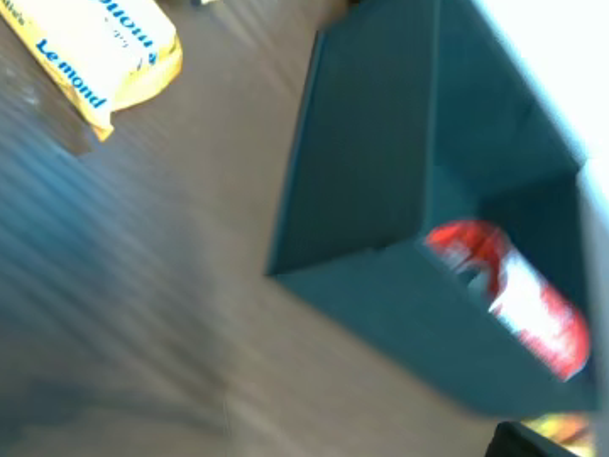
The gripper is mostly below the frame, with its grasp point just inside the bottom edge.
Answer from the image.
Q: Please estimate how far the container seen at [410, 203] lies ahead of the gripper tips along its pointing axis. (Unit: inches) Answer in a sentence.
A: The forward distance from the fingertips along the gripper's pointing direction to the container seen at [410, 203] is 5.0 inches.
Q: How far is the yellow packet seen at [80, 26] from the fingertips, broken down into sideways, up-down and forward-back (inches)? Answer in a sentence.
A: The fingertips will meet the yellow packet seen at [80, 26] after a gripper-frame move of 2.0 inches left, 2.3 inches up and 5.3 inches forward.
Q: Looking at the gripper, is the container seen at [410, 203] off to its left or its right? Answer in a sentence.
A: The side of the gripper that the container seen at [410, 203] is on is the right.
